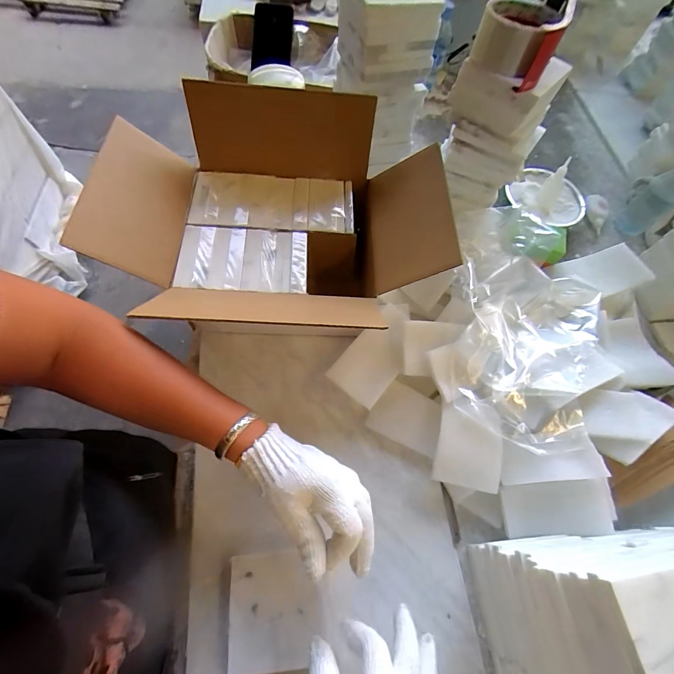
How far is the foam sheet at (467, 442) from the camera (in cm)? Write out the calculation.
Edges: (452, 403), (439, 481)
Actual size ≈ 9.6 cm
Apparent size = √((452 − 439)² + (481 − 403)²) = 79 px
Focal length ≈ 360 px
Depth = focal length × actual size / apparent size = 360 × 9.6 / 79 = 43.7 cm
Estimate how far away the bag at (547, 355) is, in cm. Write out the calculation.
Edges: (529, 259), (529, 450)
Actual size ≈ 26.5 cm
Apparent size = 450 − 259 = 191 px
Depth = focal length × actual size / apparent size = 360 × 26.5 / 191 = 49.9 cm
